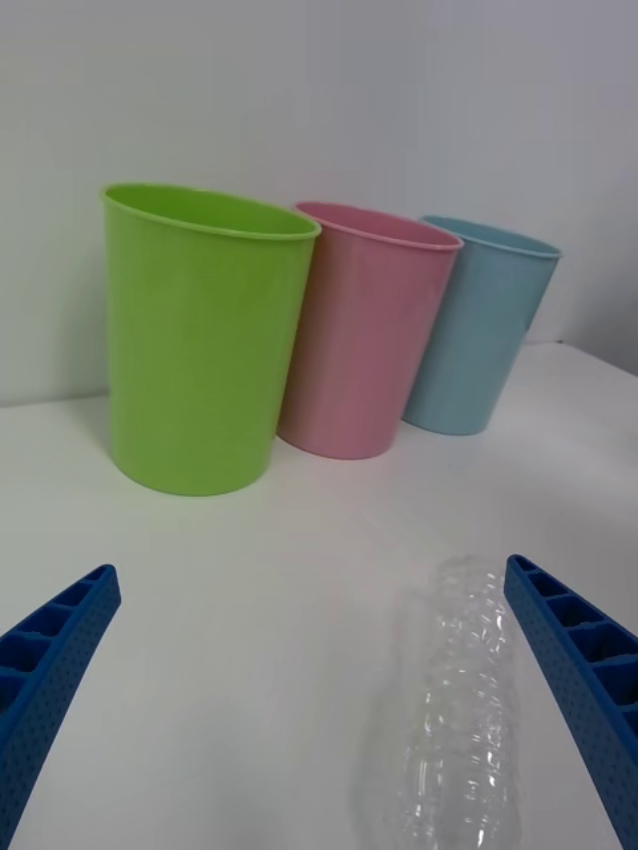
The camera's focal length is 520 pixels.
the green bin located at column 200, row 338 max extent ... 27cm
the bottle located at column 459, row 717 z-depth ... 29cm
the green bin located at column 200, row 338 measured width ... 14cm
